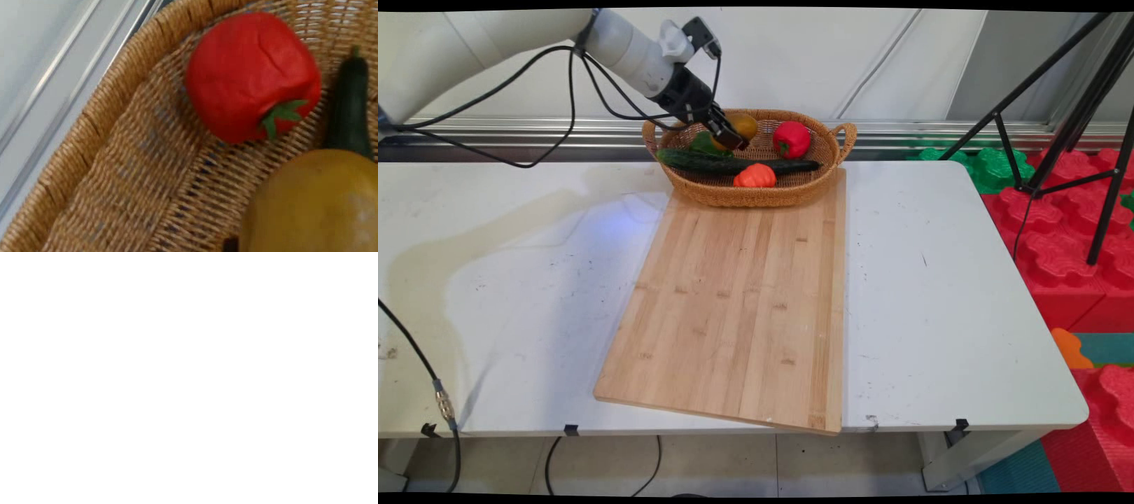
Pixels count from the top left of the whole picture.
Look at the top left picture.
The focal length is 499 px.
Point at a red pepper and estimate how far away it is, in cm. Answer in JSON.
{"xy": [252, 73], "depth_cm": 26.9}
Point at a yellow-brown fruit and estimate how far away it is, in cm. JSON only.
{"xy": [328, 246], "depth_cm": 13.6}
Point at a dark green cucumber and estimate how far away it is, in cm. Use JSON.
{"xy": [351, 101], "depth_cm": 30.6}
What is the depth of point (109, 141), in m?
0.284
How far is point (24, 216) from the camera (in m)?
0.242
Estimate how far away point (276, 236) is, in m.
0.143
